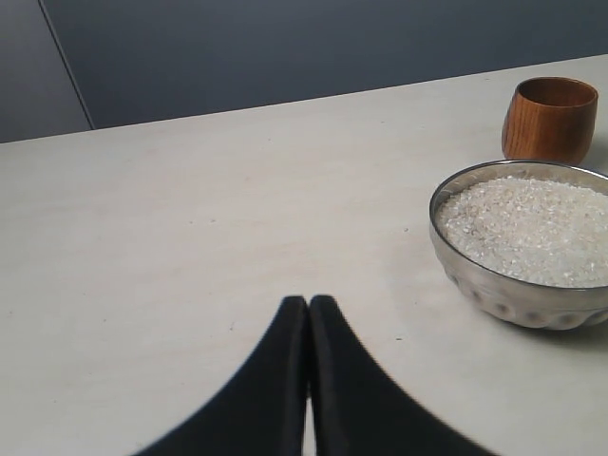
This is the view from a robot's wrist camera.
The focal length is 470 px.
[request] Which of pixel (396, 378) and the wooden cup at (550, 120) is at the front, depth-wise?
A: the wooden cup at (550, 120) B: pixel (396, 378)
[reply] B
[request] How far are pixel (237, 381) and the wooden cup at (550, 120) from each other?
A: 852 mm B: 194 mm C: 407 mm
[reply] C
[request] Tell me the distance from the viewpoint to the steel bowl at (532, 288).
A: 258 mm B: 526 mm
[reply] A
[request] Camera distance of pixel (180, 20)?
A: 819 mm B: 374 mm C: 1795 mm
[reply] A
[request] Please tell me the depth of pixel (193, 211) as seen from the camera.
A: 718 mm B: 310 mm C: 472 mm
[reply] C
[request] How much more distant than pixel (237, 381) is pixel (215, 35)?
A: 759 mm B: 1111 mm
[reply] A
